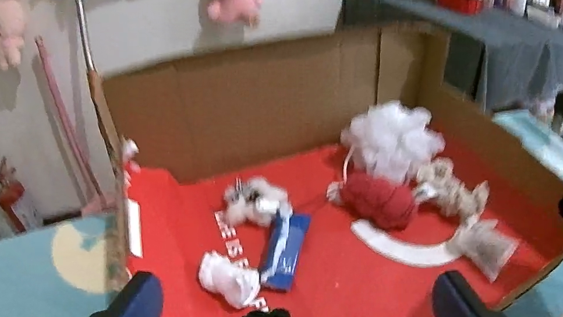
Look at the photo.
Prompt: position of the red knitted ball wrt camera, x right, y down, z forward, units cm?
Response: (8.1, 2.5, 30.8)

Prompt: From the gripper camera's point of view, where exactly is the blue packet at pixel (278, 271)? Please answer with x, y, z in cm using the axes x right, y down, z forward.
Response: (-1.4, 7.3, 26.6)

